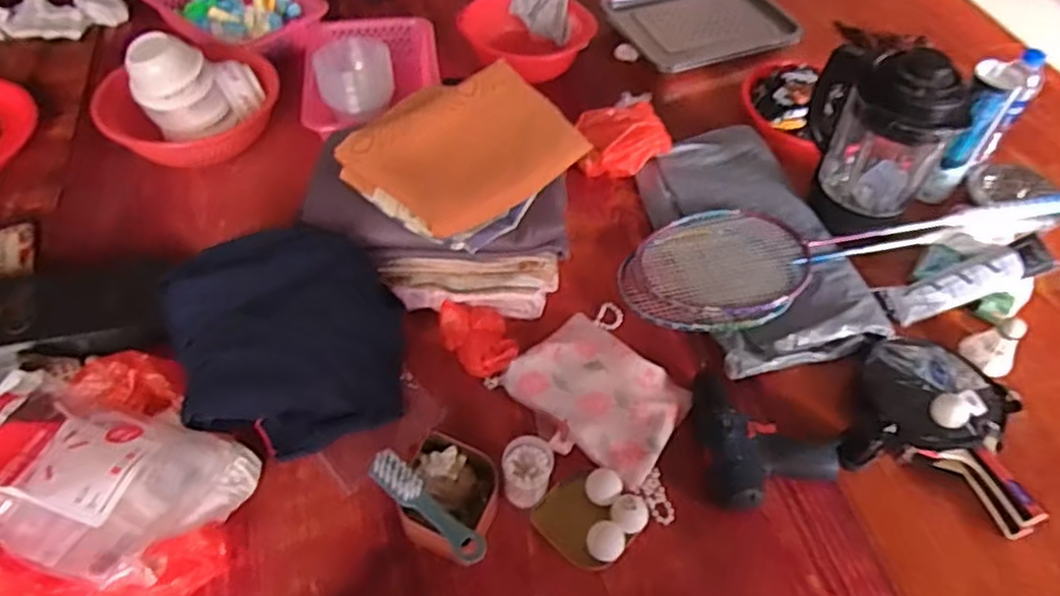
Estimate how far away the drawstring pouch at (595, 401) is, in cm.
86.6
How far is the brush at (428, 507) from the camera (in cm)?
71.1
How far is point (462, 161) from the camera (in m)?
0.888
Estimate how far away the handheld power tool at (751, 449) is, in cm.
82.7
